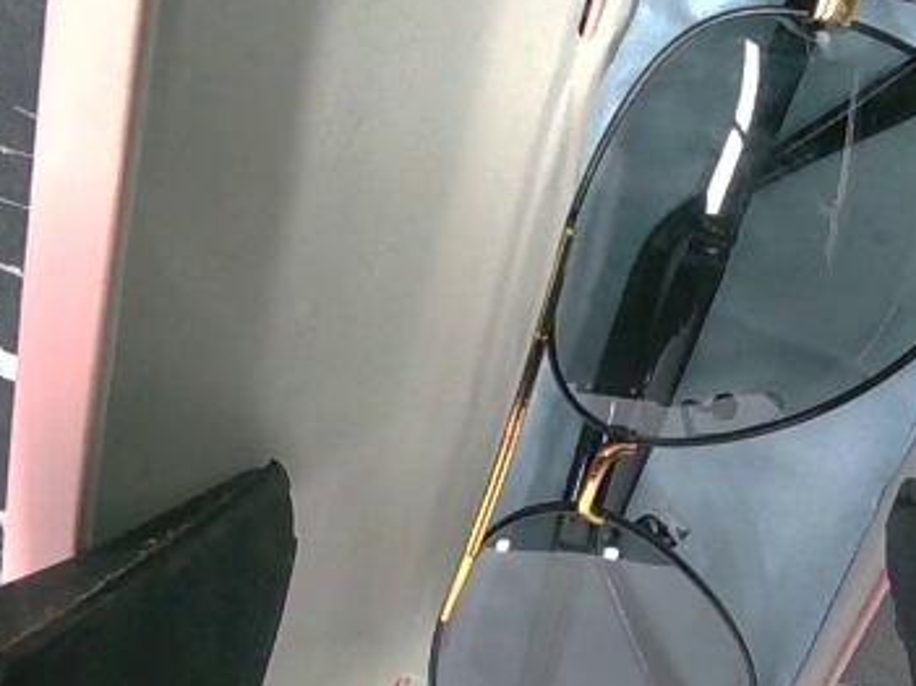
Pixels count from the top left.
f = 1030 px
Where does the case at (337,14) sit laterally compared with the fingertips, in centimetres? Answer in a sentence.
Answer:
To line the gripper up with the case, it needs to move 2.5 centimetres left.
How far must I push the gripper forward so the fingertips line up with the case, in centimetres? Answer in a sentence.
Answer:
Only counting the approach direction, the case is forward of the fingertip plane by 1.7 centimetres.
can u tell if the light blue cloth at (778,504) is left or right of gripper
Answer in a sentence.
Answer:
Measured against the claw, the light blue cloth lies right.
